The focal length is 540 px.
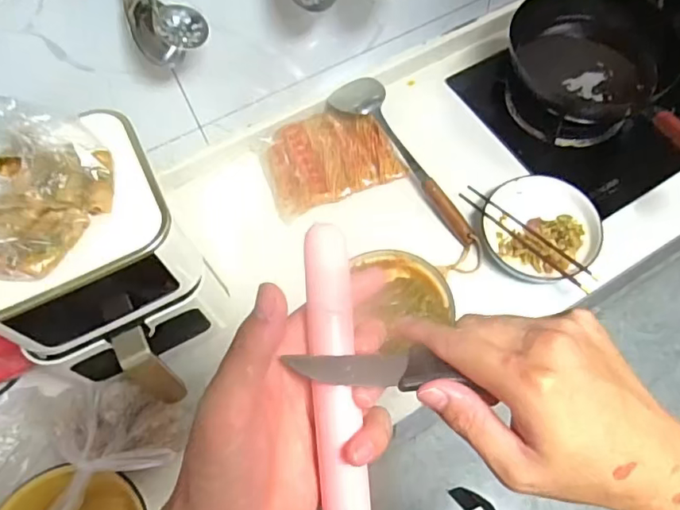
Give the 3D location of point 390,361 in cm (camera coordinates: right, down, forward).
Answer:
(2.8, 5.9, 29.7)

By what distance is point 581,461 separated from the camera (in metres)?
0.247

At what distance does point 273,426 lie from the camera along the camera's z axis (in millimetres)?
277

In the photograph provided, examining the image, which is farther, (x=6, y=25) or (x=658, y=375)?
(x=658, y=375)

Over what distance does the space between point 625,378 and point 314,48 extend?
0.877 metres

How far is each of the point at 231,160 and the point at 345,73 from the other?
10.54 inches

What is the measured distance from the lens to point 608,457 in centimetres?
25.0

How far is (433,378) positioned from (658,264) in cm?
161.9

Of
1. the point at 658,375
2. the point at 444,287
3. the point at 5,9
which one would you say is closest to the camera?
the point at 5,9

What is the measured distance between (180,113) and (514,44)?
0.570 m

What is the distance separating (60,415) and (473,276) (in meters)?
0.613

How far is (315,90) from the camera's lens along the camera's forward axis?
3.346 feet

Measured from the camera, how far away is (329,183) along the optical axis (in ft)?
3.031

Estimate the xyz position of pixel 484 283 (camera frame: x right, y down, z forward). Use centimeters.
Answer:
(23.6, 4.7, 85.6)

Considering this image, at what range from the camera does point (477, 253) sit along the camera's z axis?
855 mm

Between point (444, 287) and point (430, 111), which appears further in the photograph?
point (430, 111)

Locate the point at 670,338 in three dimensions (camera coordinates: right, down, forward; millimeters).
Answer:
(1008, 253, 1557)

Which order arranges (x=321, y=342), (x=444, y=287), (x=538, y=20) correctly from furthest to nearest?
(x=538, y=20)
(x=444, y=287)
(x=321, y=342)

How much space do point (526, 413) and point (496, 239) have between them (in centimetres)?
64.5

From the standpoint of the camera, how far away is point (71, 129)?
2.235 ft

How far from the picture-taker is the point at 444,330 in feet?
0.955

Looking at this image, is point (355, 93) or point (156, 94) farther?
point (355, 93)

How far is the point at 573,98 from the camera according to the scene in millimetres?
867
